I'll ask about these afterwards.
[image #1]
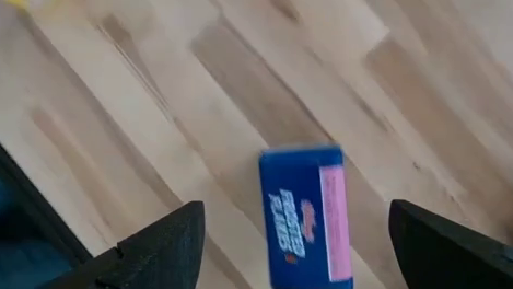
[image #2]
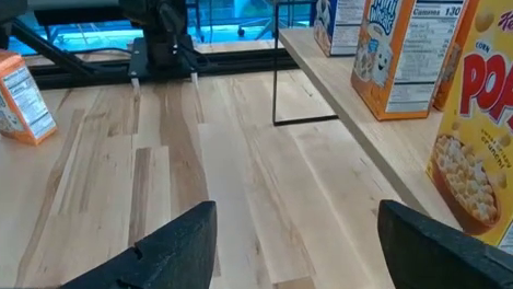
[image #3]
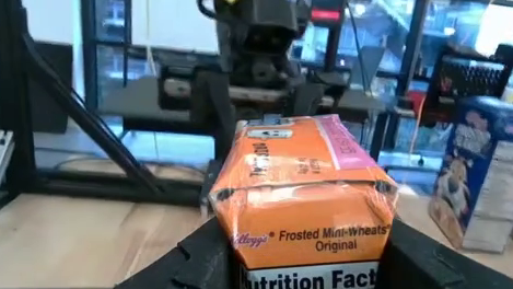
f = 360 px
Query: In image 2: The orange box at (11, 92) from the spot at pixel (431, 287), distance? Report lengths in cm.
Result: 52.3 cm
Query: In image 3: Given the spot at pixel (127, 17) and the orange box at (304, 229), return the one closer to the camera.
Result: the orange box at (304, 229)
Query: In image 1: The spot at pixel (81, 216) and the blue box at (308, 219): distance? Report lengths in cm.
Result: 23.6 cm
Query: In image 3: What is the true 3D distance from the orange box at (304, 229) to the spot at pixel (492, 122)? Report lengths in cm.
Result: 27.6 cm
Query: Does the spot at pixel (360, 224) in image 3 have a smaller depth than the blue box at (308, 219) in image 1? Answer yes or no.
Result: yes
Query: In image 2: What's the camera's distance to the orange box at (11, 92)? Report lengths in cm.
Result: 45.4 cm
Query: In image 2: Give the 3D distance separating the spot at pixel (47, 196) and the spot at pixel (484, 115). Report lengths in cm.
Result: 44.4 cm
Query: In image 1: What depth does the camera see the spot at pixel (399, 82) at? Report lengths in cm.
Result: 28.1 cm
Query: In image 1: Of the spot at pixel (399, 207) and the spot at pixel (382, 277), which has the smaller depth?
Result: the spot at pixel (399, 207)
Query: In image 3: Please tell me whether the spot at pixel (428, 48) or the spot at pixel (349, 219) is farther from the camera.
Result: the spot at pixel (428, 48)
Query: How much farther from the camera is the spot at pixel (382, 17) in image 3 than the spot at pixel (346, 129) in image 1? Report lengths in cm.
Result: 320.5 cm
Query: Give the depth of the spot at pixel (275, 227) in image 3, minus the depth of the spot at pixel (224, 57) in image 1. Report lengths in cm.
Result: -22.2 cm
